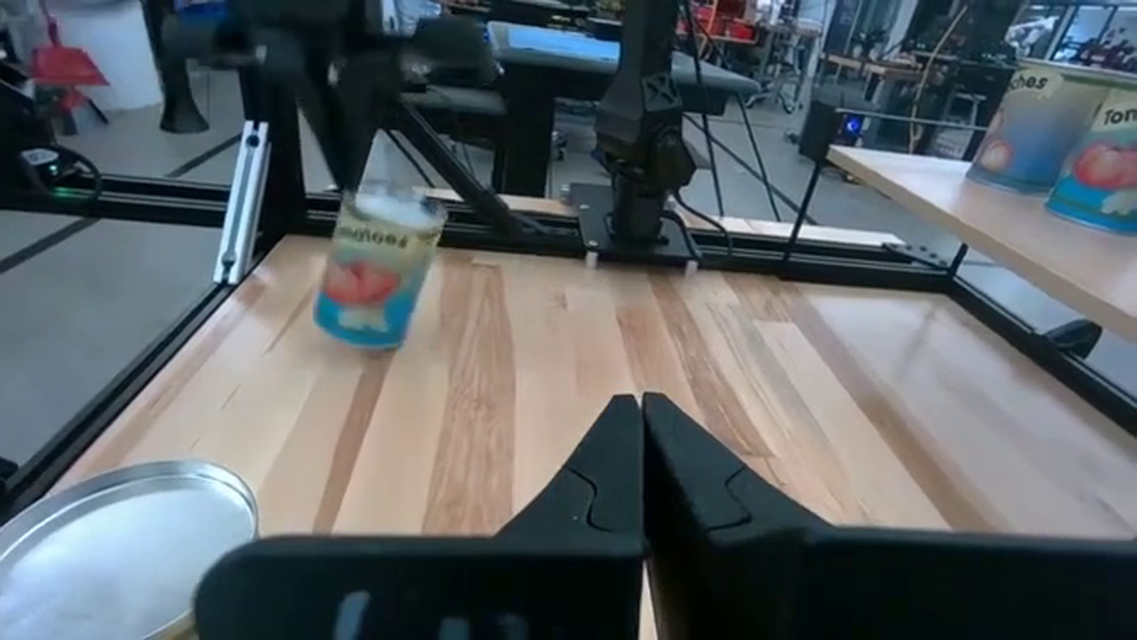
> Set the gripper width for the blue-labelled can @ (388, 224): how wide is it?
The blue-labelled can @ (388, 224): about 6.7 cm.
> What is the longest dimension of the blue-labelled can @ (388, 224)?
Best guess, 11.5 cm.
